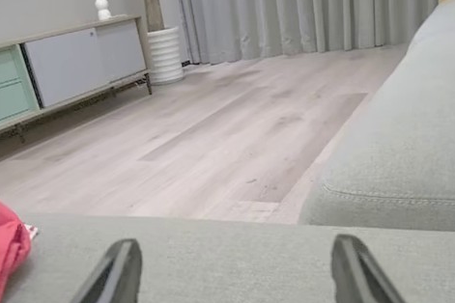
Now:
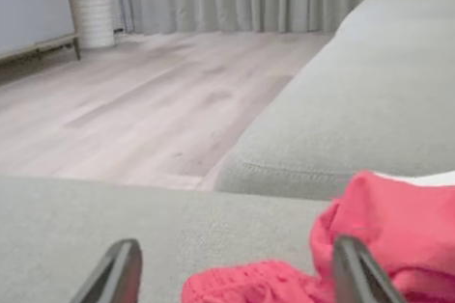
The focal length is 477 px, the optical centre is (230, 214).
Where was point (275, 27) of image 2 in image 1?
[340, 45]
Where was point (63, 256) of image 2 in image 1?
out of view
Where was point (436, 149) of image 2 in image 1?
out of view
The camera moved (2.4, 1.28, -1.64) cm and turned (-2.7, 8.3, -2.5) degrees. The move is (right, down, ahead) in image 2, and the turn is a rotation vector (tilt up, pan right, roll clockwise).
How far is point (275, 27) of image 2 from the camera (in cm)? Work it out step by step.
In image 1: (340, 45)
Lens distortion: small
Corrected for the turn = (340, 45) rotated by (2.7, -8.3, 2.5) degrees = (278, 27)
Parallax in x = 278 - 275 = 3 px, too small to triangulate
Depth: about 352.1 cm
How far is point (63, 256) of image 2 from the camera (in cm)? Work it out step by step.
In image 1: out of view, so can't triangulate
Depth: about 32.0 cm
